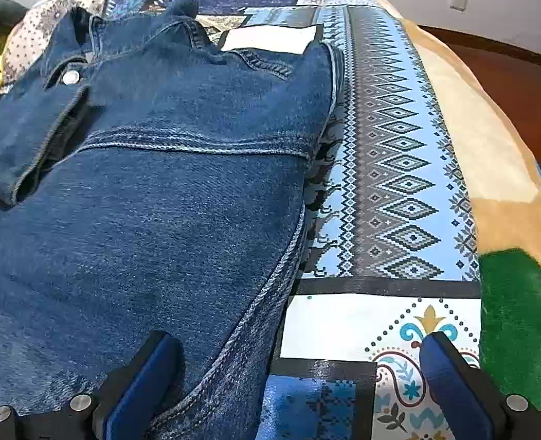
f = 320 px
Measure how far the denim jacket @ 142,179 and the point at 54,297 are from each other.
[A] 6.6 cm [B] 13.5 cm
[A] 6.6 cm
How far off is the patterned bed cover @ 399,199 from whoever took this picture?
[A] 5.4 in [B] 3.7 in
[A] 5.4 in
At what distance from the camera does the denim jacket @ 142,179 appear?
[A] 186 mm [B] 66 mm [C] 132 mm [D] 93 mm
[C] 132 mm
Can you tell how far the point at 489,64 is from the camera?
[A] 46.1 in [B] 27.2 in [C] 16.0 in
[A] 46.1 in
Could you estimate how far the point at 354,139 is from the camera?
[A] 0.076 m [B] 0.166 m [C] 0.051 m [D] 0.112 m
[B] 0.166 m
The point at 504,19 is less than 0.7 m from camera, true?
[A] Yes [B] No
[B] No
